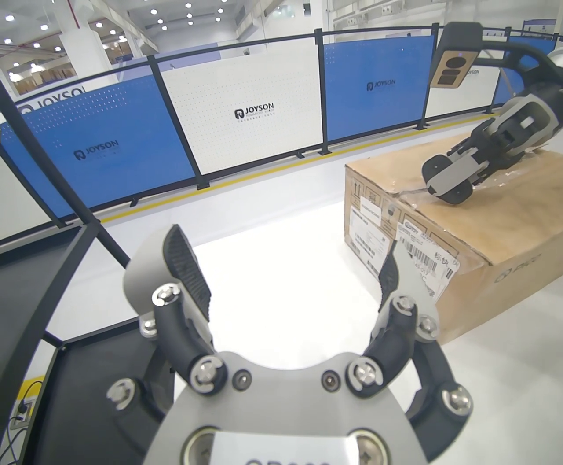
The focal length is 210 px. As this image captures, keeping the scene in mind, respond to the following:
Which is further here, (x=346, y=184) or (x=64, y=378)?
(x=64, y=378)

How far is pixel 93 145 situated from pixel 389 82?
3.18 m

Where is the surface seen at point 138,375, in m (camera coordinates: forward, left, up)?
(0.065, 0.048, -0.047)

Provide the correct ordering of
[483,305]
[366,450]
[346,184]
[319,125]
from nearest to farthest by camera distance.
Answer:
[366,450], [483,305], [346,184], [319,125]

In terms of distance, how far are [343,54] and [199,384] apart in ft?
9.39

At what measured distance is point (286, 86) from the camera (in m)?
2.12

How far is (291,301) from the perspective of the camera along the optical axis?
34.5 cm

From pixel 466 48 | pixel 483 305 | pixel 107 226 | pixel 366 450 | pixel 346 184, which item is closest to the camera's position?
pixel 366 450

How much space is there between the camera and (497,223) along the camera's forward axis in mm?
182

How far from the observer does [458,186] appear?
21.0 centimetres

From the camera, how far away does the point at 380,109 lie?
2564 mm

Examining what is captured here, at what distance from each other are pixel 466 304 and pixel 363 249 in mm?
165

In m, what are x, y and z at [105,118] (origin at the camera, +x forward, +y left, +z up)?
(1.725, 1.577, 0.993)

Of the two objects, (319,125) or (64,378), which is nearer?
(64,378)

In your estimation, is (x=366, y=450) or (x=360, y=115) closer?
(x=366, y=450)

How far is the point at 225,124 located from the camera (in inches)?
83.08

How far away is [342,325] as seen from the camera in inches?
11.98

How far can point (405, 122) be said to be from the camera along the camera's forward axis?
277.8 centimetres

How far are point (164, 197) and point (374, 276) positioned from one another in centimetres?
252.9

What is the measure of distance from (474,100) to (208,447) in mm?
4467

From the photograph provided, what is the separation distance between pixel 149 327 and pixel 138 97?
2385mm

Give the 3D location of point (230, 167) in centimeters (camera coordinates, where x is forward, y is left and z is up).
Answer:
(238.3, 63.0, 74.0)

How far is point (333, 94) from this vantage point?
7.575 feet
